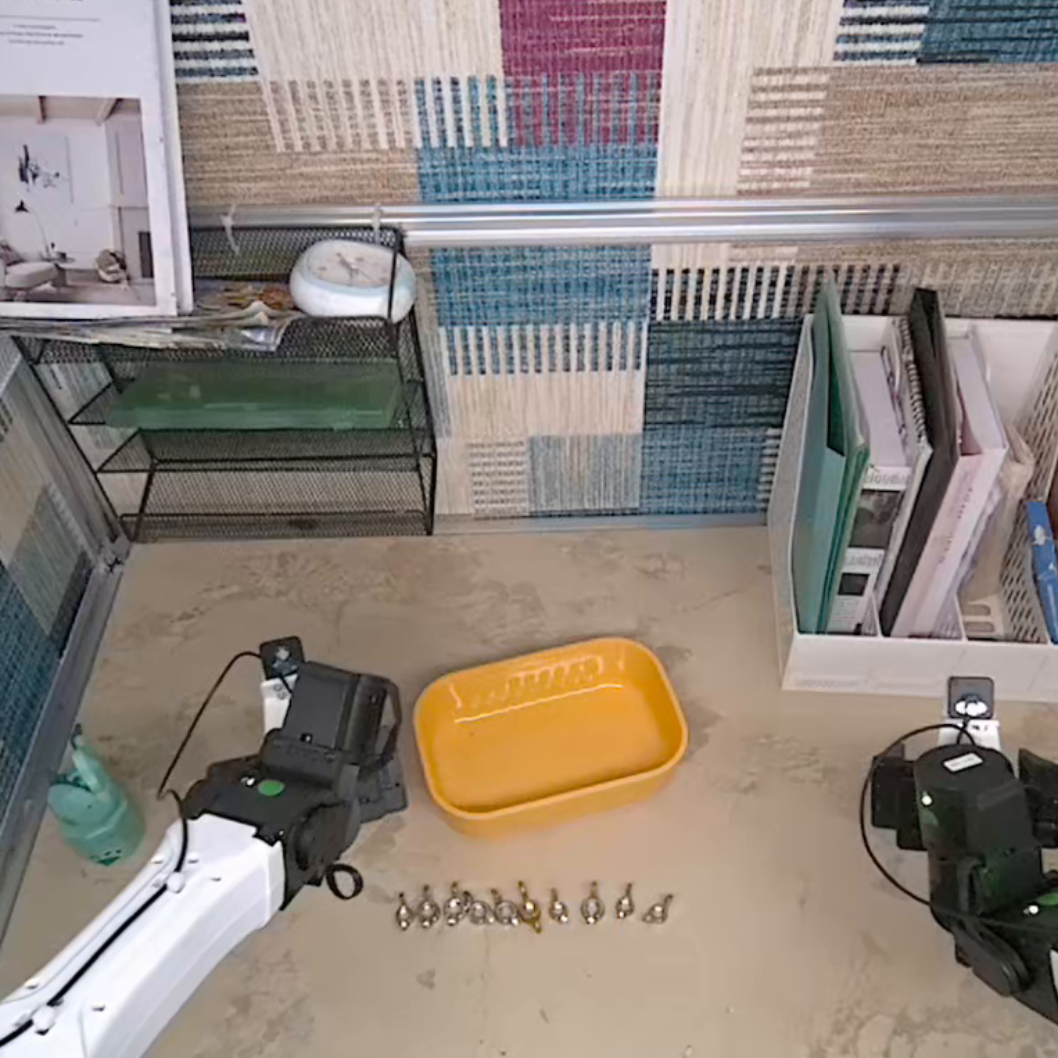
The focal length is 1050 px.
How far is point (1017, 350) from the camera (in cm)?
104.1
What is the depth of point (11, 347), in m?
0.890
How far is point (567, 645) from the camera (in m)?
1.058
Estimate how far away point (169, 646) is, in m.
1.133
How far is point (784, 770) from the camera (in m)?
1.026
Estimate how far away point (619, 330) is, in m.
1.084
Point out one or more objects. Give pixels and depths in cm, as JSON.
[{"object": "black binder", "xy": [924, 308], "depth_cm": 97.0}, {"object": "white file organizer box", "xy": [953, 499], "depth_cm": 88.1}, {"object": "black wire shelf rack", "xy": [179, 416], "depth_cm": 93.9}, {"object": "green folder", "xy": [835, 466], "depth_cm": 84.9}, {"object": "green spray bottle", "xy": [103, 825], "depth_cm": 92.9}, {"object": "Inedia white magazine", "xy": [64, 164], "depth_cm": 79.5}]
